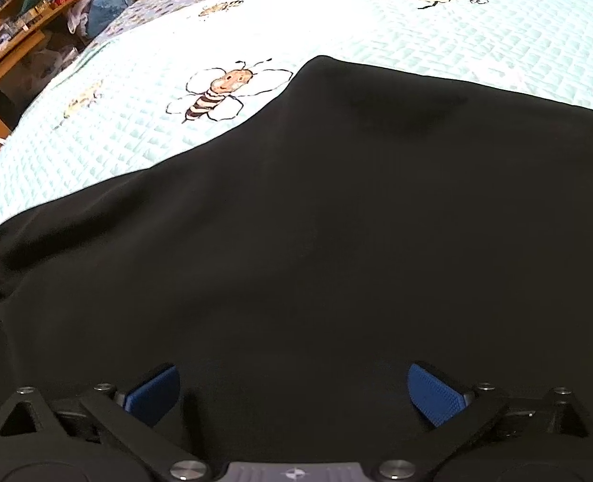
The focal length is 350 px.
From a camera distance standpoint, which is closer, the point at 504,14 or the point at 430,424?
the point at 430,424

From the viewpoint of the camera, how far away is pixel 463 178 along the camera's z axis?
17.1cm

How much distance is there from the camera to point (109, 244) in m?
0.210

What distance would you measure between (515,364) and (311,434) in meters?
0.090

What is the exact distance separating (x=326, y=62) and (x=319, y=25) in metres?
0.215

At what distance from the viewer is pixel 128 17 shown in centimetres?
92.9

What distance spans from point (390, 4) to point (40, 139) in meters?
0.578

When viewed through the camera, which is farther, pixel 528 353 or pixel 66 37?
pixel 66 37

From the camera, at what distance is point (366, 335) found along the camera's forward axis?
14.4cm

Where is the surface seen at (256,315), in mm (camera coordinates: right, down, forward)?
(-18, 34, 160)

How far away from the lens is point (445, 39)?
0.983 ft

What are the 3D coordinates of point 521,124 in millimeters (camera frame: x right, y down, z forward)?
(135, -75, 176)

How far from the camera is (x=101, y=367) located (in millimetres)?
163

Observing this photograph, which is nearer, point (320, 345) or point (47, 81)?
point (320, 345)

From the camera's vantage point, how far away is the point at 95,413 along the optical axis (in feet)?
0.237

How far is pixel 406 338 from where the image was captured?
13.9cm

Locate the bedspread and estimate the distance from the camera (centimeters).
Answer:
(109,134), 36.8 centimeters

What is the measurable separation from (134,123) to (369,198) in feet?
1.012
